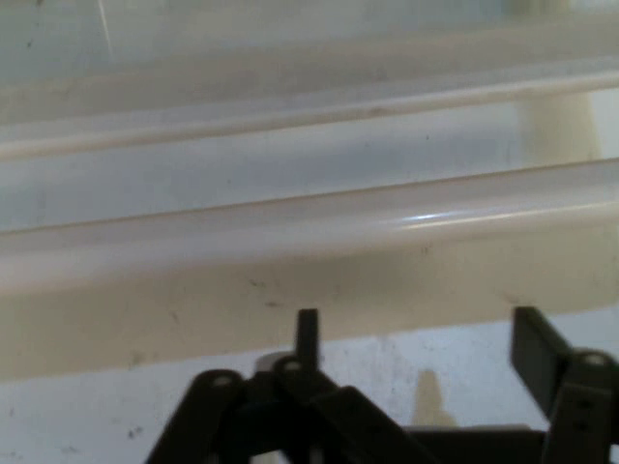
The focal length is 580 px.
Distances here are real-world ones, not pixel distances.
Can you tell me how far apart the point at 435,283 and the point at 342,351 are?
57 mm

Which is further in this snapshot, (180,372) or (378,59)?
(180,372)

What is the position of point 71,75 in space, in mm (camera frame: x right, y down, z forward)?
(-135, -88, 334)

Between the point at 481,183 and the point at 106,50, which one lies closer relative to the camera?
the point at 481,183

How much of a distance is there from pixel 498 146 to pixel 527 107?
2.8 cm

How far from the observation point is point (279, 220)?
0.185 m

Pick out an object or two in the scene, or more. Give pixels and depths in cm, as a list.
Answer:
- cream handle bar (309,226): 18.5 cm

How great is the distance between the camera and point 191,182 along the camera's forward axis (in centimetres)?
31.1

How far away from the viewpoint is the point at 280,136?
318 millimetres

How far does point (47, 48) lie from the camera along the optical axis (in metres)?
0.339

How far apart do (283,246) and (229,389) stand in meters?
0.066

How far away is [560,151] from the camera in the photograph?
1.019 feet

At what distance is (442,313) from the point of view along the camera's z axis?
286mm

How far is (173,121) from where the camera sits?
0.509 ft

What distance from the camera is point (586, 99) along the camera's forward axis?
319 mm

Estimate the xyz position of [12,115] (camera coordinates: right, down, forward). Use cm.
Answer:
(-8.2, -3.2, 16.3)

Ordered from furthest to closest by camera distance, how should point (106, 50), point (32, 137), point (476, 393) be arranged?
point (106, 50) → point (476, 393) → point (32, 137)

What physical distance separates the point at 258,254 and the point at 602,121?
22.4 cm
